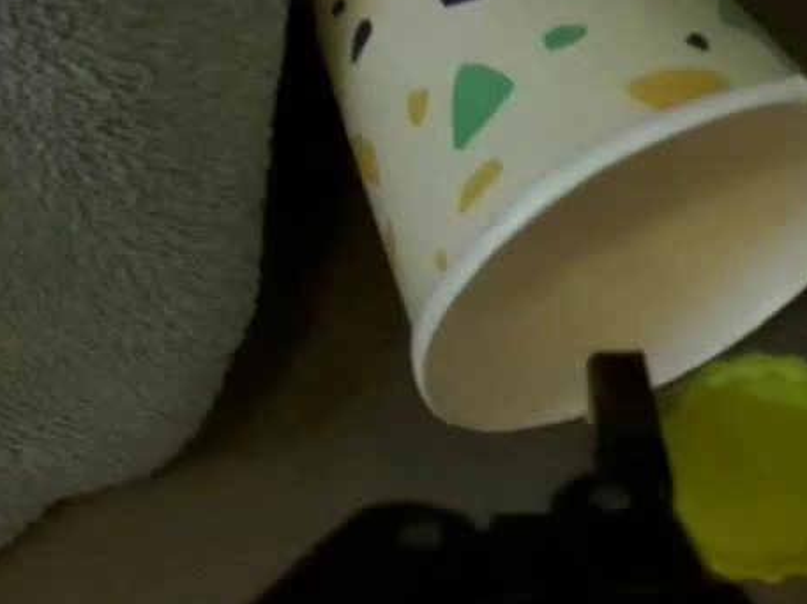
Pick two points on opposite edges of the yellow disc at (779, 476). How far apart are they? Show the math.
Actual size ≈ 2.9 cm
Endpoints: (761, 355), (795, 575)
Size in the image = √((795 − 761)² + (575 − 355)²) = 223 px
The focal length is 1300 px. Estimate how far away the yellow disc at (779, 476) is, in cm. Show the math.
Depth = focal length × actual size / size in the image = 1300 × 2.9 / 223 = 16.9 cm
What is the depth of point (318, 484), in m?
0.289
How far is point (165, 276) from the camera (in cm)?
22.1
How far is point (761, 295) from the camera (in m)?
0.251
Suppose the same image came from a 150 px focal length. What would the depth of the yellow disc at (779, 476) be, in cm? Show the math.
Depth = focal length × actual size / size in the image = 150 × 2.9 / 223 = 2.0 cm
